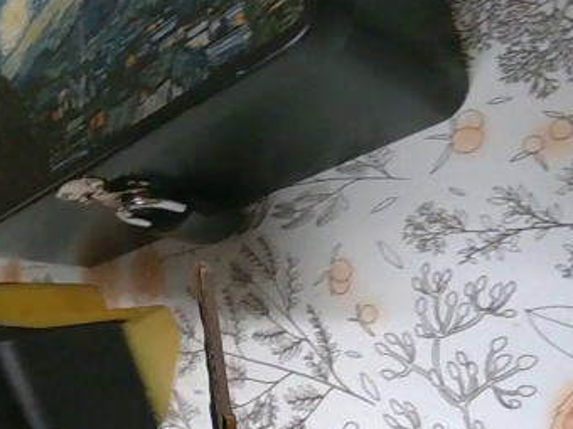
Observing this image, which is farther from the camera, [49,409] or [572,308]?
[572,308]

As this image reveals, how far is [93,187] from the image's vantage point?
0.775 ft

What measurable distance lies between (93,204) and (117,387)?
9.0 cm

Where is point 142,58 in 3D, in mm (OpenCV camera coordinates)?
(-47, -51, 211)

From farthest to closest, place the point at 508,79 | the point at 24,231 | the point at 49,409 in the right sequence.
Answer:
the point at 24,231 > the point at 508,79 > the point at 49,409

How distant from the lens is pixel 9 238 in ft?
0.937

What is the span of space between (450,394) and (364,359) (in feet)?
0.114

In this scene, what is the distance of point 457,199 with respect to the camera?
227mm

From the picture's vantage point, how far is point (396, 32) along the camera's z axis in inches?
7.51

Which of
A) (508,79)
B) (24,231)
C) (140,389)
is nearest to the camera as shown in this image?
(140,389)

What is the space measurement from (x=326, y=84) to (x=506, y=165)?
2.66 inches

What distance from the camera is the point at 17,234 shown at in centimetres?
28.2

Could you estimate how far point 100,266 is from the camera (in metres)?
0.358

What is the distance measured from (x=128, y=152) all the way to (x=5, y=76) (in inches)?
4.01

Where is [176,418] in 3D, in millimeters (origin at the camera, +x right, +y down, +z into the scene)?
(-51, 95, 301)

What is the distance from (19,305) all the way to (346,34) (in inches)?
6.31

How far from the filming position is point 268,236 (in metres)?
0.281

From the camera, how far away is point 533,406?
20.1 centimetres

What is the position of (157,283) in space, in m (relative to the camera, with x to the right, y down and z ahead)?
(-0.065, 0.034, 0.324)

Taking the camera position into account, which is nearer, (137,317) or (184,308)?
(137,317)

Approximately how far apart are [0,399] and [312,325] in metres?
0.124

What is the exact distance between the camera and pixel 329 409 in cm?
24.7
